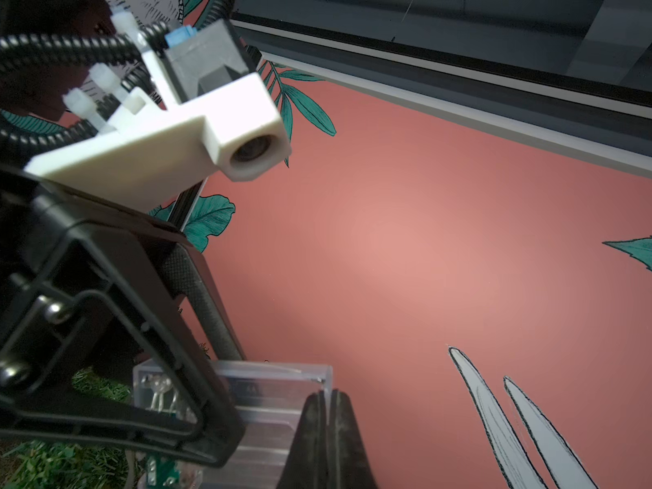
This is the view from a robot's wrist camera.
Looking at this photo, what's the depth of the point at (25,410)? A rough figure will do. ~8 cm
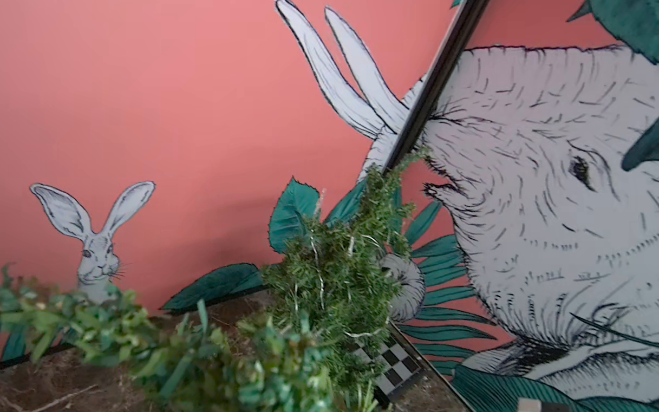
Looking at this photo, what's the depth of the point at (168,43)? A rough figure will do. ~46 cm
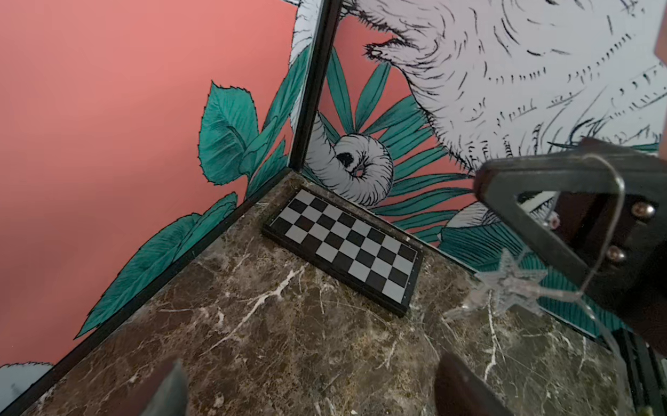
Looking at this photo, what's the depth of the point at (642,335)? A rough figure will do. ~17 cm
